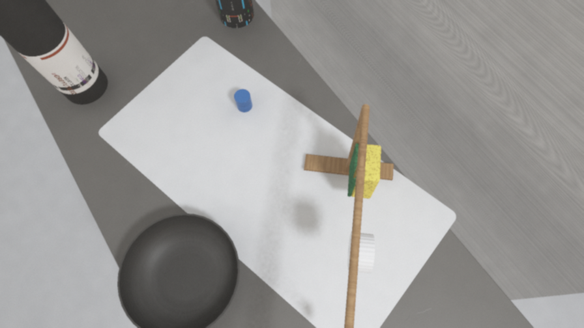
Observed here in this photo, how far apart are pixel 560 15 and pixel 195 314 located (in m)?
0.743

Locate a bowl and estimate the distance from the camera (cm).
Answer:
(178, 273), 66.2 cm

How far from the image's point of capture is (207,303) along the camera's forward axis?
63.9 centimetres

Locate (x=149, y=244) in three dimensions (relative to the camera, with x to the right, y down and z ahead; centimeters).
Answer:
(-23.8, 13.4, 66.1)

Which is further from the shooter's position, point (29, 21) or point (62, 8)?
point (62, 8)

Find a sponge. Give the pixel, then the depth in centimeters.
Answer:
(369, 170), 57.5 centimeters

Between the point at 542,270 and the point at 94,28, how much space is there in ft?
4.068

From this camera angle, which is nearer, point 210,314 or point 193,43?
point 210,314

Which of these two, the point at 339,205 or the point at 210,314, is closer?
the point at 210,314

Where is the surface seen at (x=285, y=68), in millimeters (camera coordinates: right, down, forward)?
(-14, -197, 812)

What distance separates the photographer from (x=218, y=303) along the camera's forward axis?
62.9 centimetres

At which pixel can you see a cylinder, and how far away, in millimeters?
(243, 100), 742 millimeters

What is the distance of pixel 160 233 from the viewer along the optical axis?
0.666 meters

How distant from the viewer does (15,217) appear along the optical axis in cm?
151.0

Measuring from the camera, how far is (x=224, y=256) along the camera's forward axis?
25.94 inches

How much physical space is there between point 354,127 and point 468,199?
58.8 cm

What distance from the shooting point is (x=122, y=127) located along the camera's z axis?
771 mm

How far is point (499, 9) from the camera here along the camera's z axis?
27.84 inches

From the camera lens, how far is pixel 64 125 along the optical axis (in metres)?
0.776

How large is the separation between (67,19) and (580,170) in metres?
1.102
